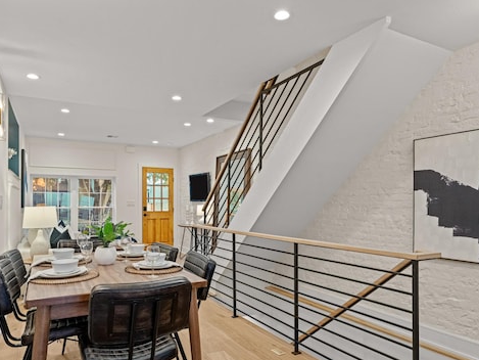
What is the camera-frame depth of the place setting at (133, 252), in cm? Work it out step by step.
Edge pixels: (117, 251), (145, 251)
Actual size across the view: about 22.2 cm
Apparent size = 145 - 117 = 28 px
Focal length: about 350 px
Depth = focal length * actual size / apparent size = 350 * 22.2 / 28 = 277.5 cm
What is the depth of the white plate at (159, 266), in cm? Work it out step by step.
Edge pixels: (132, 265), (179, 265)
Actual size across the view: about 29.9 cm
Apparent size = 179 - 132 = 47 px
Depth = focal length * actual size / apparent size = 350 * 29.9 / 47 = 222.7 cm
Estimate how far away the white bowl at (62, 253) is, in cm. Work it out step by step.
Edge pixels: (52, 254), (74, 253)
Actual size across the view: about 14.8 cm
Apparent size = sqrt((74 - 52)^2 + (254 - 253)^2) = 22 px
Depth = focal length * actual size / apparent size = 350 * 14.8 / 22 = 235.5 cm
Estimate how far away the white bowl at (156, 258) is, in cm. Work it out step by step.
Edge pixels: (144, 258), (165, 258)
Actual size across the view: about 13.7 cm
Apparent size = 165 - 144 = 21 px
Depth = focal length * actual size / apparent size = 350 * 13.7 / 21 = 228.3 cm
